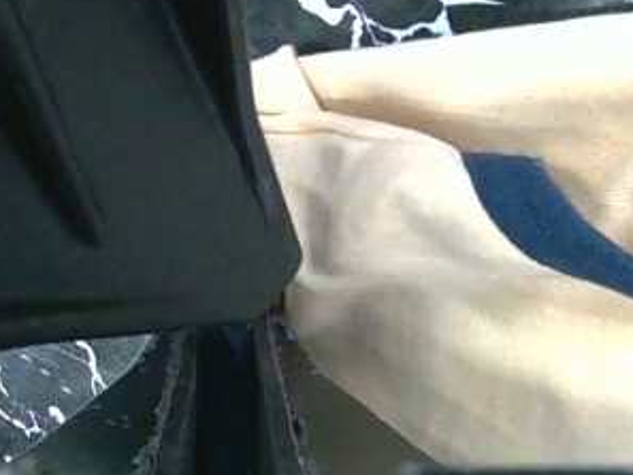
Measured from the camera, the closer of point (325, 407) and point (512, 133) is point (325, 407).
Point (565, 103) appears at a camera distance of 4.6 inches.
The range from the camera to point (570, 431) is 5.1 inches.
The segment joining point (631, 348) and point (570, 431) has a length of 0.7 inches.
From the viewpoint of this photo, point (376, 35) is 5.2 inches away.
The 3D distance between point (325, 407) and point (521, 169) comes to 1.9 inches.
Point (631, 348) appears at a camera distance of 4.8 inches.
